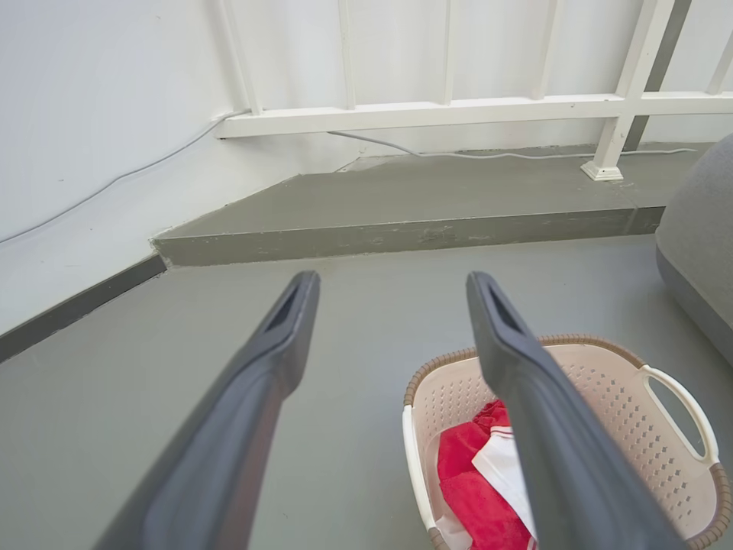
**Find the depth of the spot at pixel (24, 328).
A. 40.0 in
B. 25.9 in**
B

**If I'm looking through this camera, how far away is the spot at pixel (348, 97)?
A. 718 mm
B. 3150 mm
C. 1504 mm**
A

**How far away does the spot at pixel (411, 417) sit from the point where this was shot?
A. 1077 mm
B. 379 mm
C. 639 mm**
B

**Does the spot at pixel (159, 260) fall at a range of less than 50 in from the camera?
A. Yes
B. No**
A

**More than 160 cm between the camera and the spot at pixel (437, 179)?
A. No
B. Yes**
A

